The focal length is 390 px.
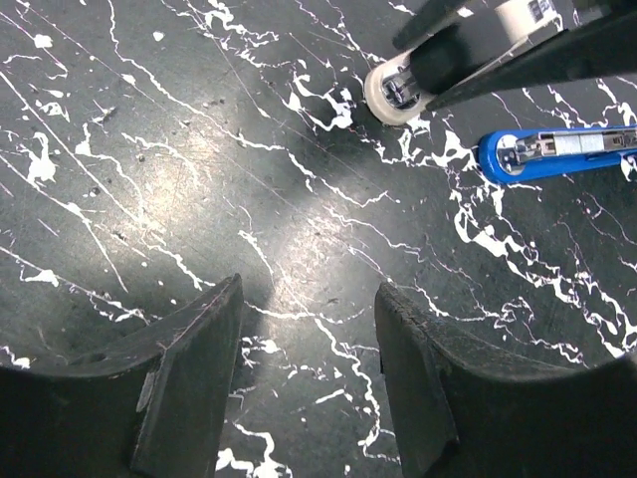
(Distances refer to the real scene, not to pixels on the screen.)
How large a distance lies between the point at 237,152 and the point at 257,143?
12 millimetres

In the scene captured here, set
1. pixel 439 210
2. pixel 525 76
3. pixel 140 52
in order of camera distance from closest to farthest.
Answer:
pixel 525 76 → pixel 140 52 → pixel 439 210

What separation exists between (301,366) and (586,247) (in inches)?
9.98

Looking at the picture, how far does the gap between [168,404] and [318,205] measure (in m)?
0.151

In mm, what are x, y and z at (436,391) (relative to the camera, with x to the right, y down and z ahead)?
(24, 29, 75)

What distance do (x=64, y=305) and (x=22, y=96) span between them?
3.57 inches

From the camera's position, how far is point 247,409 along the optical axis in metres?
0.192

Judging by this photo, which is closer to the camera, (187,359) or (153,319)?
(187,359)

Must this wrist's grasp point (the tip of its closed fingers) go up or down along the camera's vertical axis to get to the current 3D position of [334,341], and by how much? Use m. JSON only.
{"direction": "down", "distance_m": 0.036}

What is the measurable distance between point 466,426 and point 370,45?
0.232m

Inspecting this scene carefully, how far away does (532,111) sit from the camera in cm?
29.3

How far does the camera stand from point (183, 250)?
18.6 centimetres

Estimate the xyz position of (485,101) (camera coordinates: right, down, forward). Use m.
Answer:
(0.123, -0.099, 0.273)

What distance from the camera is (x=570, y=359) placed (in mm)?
290

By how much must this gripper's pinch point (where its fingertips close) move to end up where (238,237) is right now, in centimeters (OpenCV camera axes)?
(-3.5, -2.1, 4.8)

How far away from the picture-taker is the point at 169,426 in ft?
0.254

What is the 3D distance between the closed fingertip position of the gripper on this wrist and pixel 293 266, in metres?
0.059

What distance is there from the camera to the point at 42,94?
0.167 m

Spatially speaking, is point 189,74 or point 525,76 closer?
point 525,76

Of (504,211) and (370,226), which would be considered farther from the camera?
(504,211)

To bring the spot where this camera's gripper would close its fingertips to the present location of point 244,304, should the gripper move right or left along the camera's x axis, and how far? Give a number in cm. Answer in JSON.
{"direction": "left", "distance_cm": 3.2}

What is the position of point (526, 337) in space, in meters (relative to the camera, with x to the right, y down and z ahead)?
(0.151, 0.067, 0.272)

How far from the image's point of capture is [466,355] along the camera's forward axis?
7.9cm

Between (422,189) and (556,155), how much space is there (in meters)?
0.090

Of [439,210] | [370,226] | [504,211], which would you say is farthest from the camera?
[504,211]

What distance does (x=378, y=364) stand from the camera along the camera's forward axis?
22.3 cm

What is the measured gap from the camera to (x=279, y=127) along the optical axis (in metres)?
0.210
